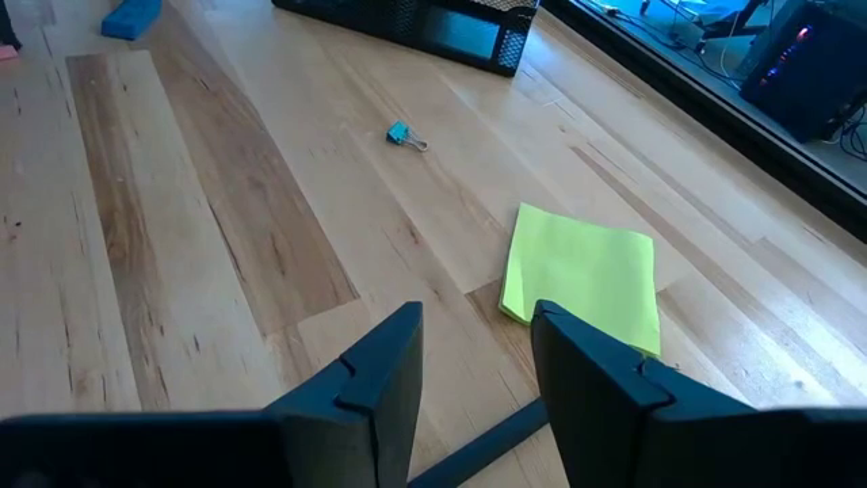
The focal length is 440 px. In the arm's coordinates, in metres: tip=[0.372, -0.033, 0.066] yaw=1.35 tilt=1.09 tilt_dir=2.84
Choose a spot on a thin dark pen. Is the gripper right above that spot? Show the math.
Thin dark pen: at (477, 445)
Going straight down, the gripper lands at: (438, 429)
Error right in the image ≈ 0.014 m
Error up in the image ≈ -0.005 m
Image right, in the arm's axes = (cos(yaw), sin(yaw)) = (cos(1.35), sin(1.35)) = (0.219, 0.976)
Image up, in the arm's axes = (-sin(yaw), cos(yaw)) = (-0.976, 0.219)
Move = error right × image right + error up × image up = 0.014 × (0.219, 0.976) + (-0.005) × (-0.976, 0.219) = (0.008, 0.013) m
Goal = tip + move = (0.372, -0.033) + (0.008, 0.013) = (0.380, -0.020) m
Distance to move = √(0.008² + 0.013²) = 0.015 m
Lined up (within 0.02 m)? 0.015 < 0.02, so yes
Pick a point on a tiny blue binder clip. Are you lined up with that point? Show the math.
Tiny blue binder clip: at (400, 133)
Going straight down, the gripper lands at: (438, 429)
Error right in the image ≈ -0.026 m
Error up in the image ≈ 0.171 m
Image right, in the arm's axes = (cos(yaw), sin(yaw)) = (cos(1.35), sin(1.35)) = (0.219, 0.976)
Image up, in the arm's axes = (-sin(yaw), cos(yaw)) = (-0.976, 0.219)
Move = error right × image right + error up × image up = -0.026 × (0.219, 0.976) + 0.171 × (-0.976, 0.219) = (-0.173, 0.012) m
Goal = tip + move = (0.372, -0.033) + (-0.173, 0.012) = (0.199, -0.021) m
Distance to move = √((-0.173)² + 0.012²) = 0.173 m
Lined up (within 0.02 m)? 0.173 ≥ 0.02, so no
